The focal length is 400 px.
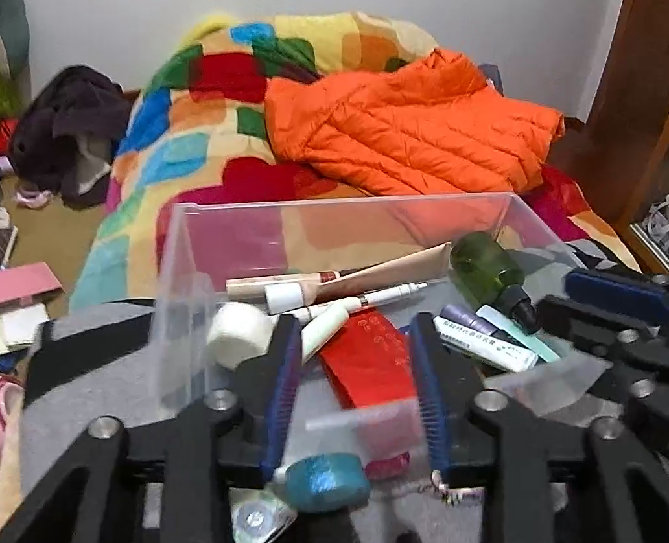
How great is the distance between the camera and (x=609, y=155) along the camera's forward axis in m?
1.914

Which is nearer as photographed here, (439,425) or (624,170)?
(439,425)

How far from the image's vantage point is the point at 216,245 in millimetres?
268

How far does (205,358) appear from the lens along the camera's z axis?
0.794ft

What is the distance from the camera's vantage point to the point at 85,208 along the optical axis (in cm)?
75.6

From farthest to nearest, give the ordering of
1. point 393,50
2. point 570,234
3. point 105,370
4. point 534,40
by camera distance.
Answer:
1. point 534,40
2. point 393,50
3. point 570,234
4. point 105,370

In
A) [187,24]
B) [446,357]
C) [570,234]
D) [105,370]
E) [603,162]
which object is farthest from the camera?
[603,162]

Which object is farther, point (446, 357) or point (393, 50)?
point (393, 50)

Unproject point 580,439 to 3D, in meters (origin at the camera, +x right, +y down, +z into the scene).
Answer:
(0.049, 0.036, 0.066)

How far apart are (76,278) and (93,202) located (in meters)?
0.230

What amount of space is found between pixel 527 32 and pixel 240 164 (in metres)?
1.925

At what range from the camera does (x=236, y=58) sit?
2.341ft

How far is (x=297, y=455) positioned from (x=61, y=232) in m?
0.786

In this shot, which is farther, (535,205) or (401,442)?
(535,205)

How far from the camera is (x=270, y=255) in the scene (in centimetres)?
28.0

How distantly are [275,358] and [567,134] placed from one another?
2.657m

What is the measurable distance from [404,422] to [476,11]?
6.569 ft

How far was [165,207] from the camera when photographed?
0.476m

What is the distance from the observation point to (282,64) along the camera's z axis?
29.66 inches

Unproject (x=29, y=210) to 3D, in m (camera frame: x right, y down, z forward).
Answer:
(-0.727, -0.118, 0.733)

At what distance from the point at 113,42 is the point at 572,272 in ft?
5.941

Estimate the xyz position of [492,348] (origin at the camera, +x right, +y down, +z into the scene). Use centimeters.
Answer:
(9.5, 4.9, 22.6)

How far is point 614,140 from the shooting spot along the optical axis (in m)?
1.841
